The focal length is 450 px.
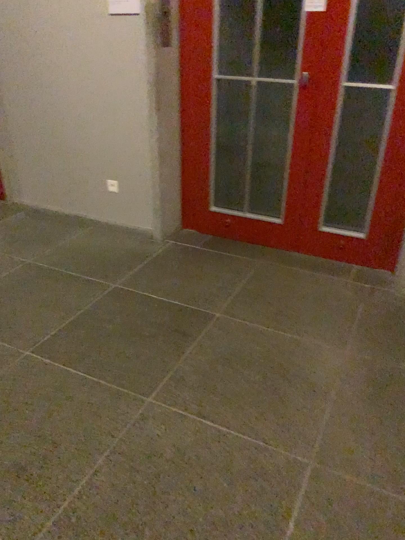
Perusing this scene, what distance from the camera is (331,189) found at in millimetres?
2785

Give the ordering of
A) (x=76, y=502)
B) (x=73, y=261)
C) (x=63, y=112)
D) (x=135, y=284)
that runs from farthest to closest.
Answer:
(x=63, y=112)
(x=73, y=261)
(x=135, y=284)
(x=76, y=502)

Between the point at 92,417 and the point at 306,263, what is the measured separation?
1.71 m

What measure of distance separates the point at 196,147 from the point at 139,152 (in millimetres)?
393

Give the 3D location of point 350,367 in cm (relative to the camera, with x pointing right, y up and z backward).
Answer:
(68, -47, -203)

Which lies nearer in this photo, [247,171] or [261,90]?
[261,90]

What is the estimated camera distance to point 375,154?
101 inches

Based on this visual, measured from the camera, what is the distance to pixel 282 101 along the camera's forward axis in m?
2.67

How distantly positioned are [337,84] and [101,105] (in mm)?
1492

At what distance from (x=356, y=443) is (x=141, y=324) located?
3.78 feet

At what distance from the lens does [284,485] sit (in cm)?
151

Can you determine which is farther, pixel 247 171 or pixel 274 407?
pixel 247 171

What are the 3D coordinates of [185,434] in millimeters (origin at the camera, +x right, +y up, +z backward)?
(-61, -646, -1694)

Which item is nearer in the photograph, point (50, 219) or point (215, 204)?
point (215, 204)

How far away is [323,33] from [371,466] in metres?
2.15

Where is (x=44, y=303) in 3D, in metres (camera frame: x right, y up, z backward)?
(-0.87, -0.22, -2.47)

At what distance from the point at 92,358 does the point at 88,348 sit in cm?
8

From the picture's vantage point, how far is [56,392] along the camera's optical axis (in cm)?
188

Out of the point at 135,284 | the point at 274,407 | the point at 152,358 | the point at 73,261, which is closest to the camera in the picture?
the point at 274,407

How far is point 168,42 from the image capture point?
2.70 meters

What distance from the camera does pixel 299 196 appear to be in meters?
2.89

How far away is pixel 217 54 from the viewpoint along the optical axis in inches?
108

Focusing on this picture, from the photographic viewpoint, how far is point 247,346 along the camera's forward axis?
7.12 feet
